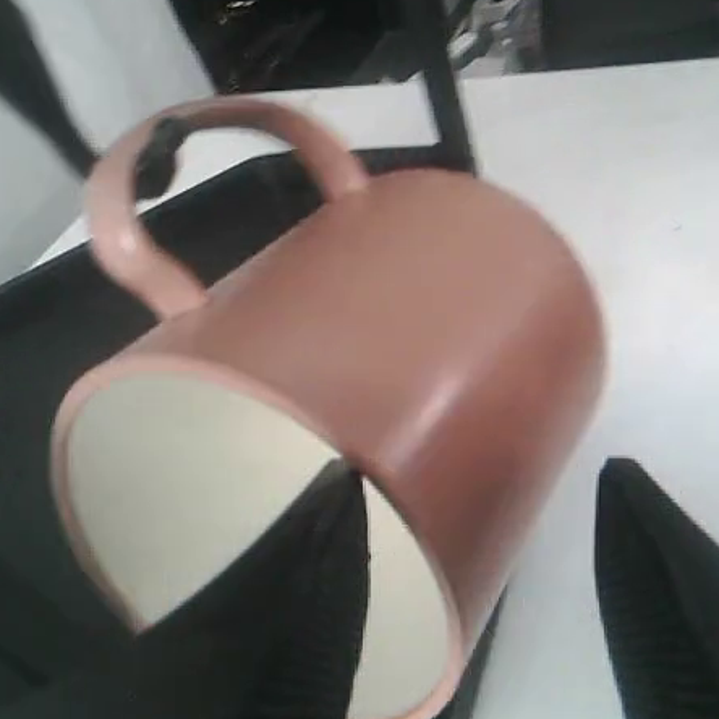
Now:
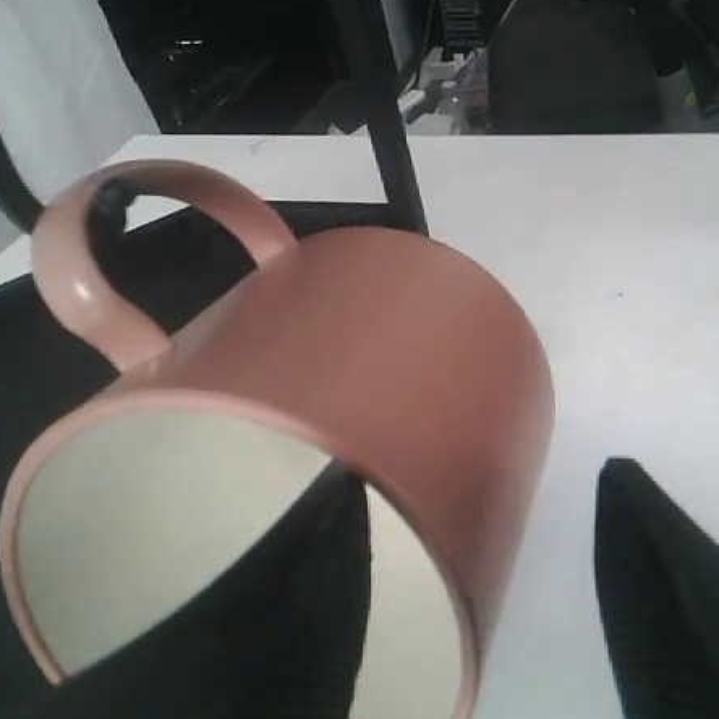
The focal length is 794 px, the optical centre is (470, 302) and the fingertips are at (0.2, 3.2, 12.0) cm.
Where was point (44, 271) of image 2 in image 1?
[95, 219]
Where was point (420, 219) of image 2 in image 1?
[472, 159]
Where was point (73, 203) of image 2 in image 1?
[123, 149]
